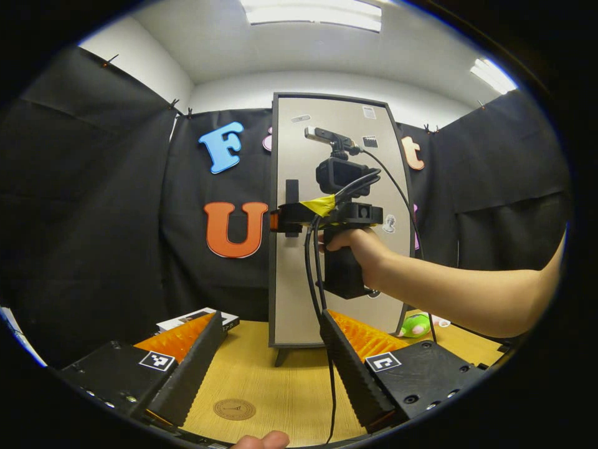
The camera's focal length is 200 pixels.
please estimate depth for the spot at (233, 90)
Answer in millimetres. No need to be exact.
1250

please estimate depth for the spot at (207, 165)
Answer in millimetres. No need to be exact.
907

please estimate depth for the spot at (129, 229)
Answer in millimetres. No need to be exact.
608

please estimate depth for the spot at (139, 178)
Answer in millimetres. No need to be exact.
654

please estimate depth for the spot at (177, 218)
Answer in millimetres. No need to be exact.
803

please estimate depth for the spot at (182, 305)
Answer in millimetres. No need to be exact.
774

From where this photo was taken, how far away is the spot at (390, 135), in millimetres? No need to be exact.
483

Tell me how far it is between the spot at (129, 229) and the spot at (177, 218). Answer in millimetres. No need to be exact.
244

